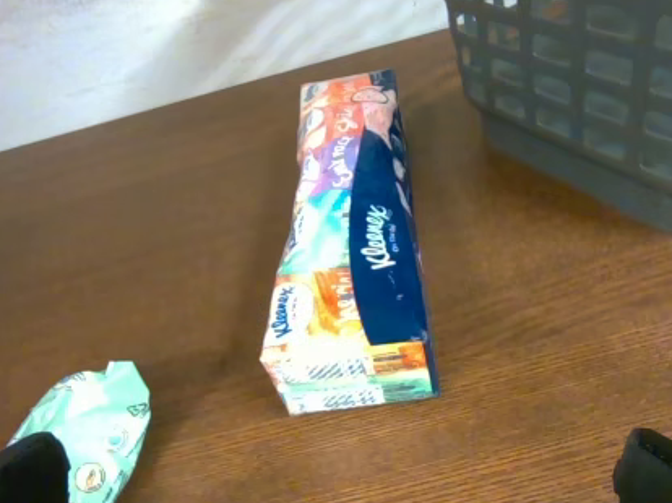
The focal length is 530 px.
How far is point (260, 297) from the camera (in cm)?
33.4
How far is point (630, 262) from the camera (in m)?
0.294
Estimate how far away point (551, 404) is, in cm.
24.4
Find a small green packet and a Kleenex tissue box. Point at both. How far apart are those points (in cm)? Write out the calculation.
Small green packet: at (85, 453), depth ≈ 8.7 cm
Kleenex tissue box: at (353, 249), depth ≈ 25.7 cm
Gap across the image ≈ 6.0 cm
Depth gap = 25.7 - 8.7 = 17.0 cm
Distance = sqrt(gap across the image^2 + depth gap^2) = sqrt(6.0^2 + 17.0^2) = 18.0 cm
